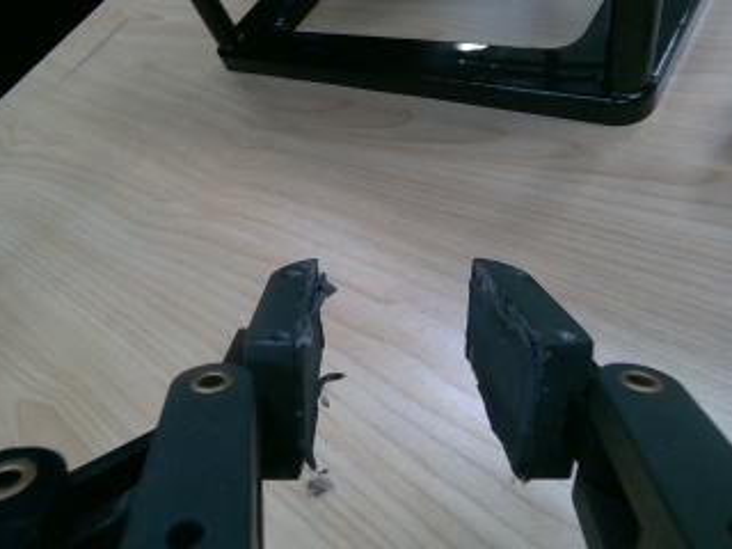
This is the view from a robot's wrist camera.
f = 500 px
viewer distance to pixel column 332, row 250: 22.5 centimetres.
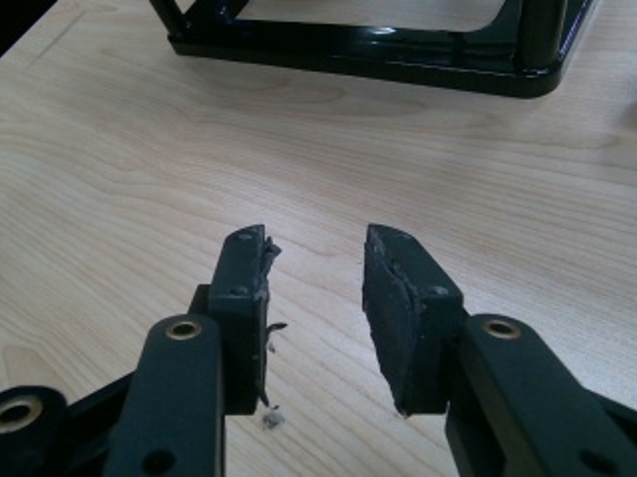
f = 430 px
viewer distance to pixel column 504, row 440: 5.7 centimetres.
